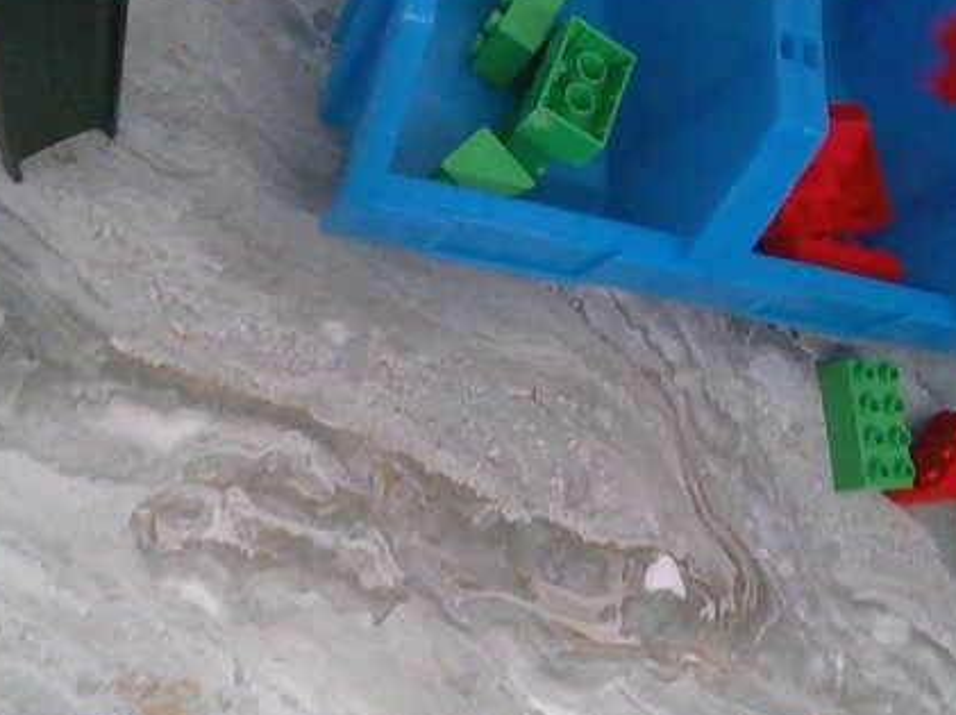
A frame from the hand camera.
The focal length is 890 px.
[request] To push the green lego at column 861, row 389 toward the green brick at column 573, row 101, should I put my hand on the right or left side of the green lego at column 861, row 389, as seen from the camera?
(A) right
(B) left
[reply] A
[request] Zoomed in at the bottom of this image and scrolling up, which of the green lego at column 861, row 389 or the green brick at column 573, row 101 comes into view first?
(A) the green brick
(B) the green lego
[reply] B
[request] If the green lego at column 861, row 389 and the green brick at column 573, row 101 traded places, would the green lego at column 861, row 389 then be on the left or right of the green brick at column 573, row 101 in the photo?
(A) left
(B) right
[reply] A
